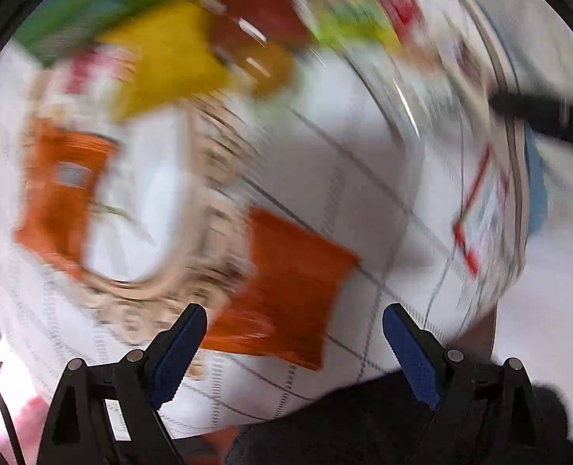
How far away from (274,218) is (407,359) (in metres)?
0.10

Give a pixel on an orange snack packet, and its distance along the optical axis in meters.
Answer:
[288,286], 0.149 meters

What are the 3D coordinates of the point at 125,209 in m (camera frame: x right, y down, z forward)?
(-0.101, -0.015, 0.125)

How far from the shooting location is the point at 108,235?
0.412 ft

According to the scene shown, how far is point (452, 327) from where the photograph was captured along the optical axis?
172mm

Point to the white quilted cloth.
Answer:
(370, 176)

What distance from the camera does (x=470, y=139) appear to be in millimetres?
143

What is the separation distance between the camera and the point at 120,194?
12.3 cm

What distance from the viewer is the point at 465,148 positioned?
143 mm

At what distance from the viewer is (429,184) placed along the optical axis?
14.4 centimetres

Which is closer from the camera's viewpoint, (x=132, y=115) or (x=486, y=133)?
(x=132, y=115)

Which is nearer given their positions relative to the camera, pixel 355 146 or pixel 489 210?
pixel 355 146

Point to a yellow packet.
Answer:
[163,59]

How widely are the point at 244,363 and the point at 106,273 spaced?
4.60 inches

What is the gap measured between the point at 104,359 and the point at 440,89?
0.35m

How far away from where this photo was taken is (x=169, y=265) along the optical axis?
135 millimetres

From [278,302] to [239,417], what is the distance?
0.13 metres

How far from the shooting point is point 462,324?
175mm

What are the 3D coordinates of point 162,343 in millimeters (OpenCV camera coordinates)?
(-45, 40, 72)

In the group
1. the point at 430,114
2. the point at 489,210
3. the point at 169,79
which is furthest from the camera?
the point at 489,210
